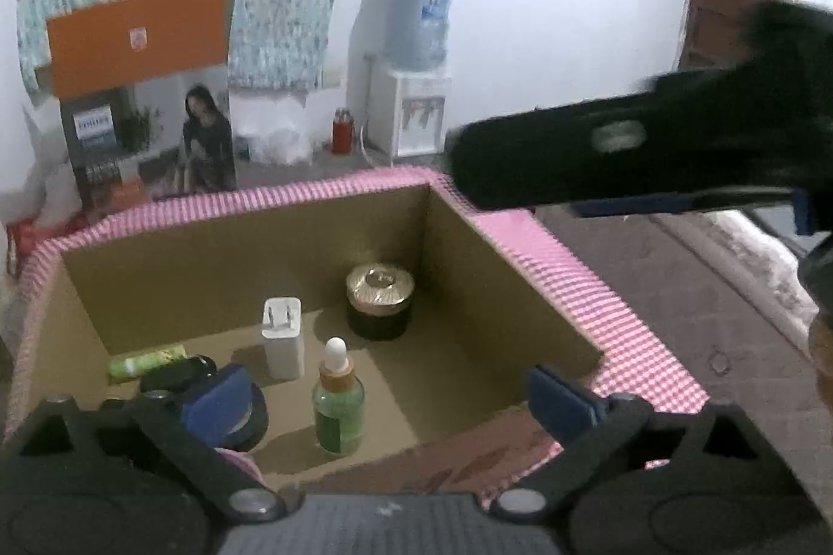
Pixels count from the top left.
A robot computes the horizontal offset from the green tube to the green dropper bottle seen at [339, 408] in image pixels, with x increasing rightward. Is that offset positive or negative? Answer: positive
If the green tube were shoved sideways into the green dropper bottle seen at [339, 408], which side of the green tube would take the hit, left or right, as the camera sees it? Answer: right
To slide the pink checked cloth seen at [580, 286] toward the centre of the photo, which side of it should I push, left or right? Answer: right
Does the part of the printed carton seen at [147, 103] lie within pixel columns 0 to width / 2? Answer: yes
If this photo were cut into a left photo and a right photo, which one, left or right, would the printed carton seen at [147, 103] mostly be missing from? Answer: right
